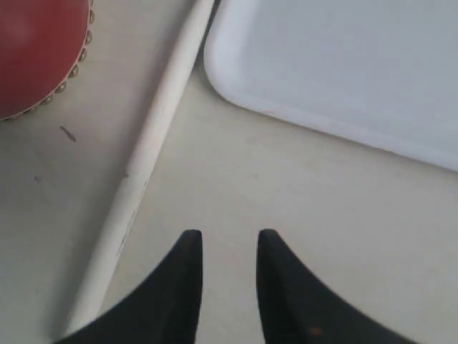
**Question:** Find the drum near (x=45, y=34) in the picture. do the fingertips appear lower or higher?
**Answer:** lower

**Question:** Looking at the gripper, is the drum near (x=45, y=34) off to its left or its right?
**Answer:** left

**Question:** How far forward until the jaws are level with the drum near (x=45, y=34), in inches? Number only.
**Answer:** 3.4

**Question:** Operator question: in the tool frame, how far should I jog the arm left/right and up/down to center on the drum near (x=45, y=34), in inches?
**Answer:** 3.5 left and 2.7 up

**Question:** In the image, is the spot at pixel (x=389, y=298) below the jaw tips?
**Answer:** yes

